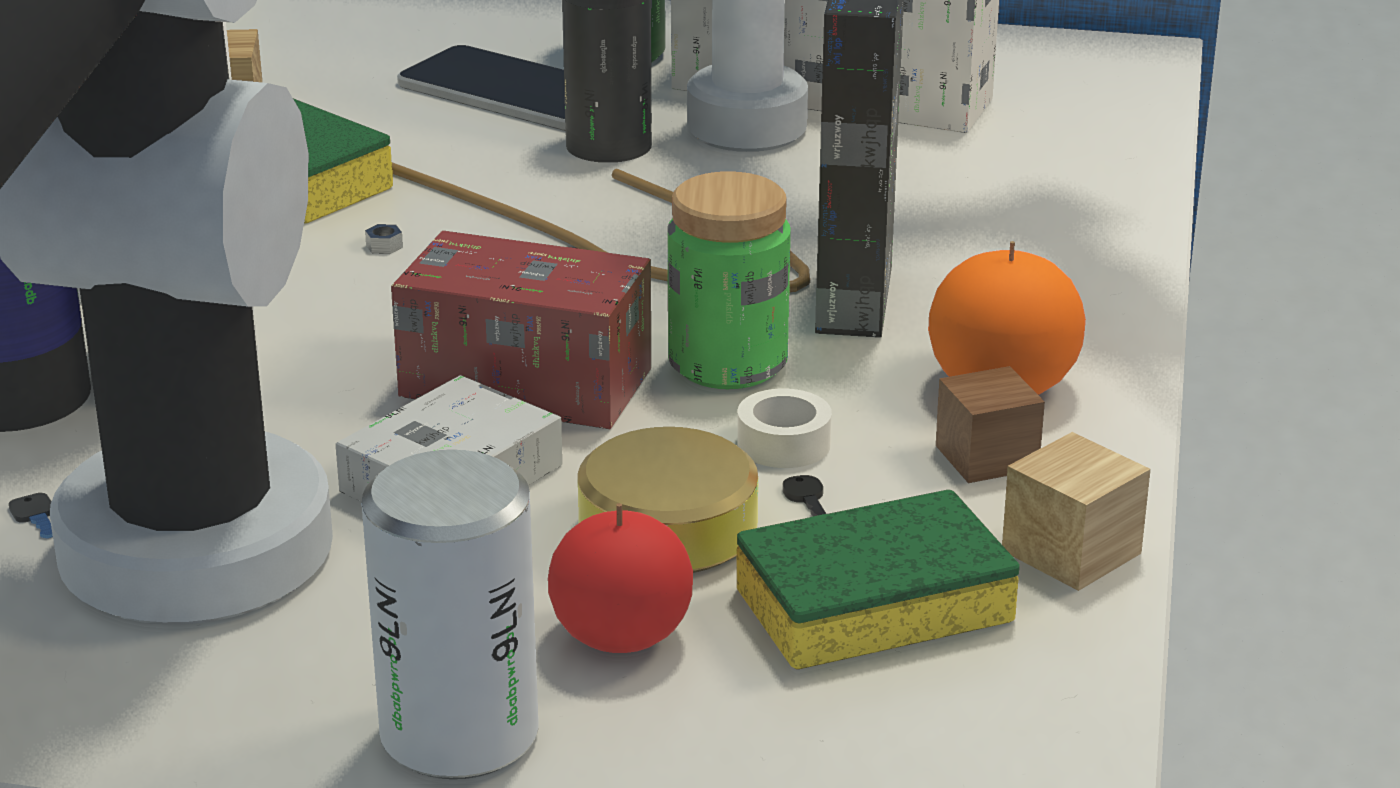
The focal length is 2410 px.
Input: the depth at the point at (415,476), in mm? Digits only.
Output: 957
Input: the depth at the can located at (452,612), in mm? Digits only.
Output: 939
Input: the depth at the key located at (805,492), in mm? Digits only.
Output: 1173
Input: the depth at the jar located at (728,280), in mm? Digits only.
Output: 1232
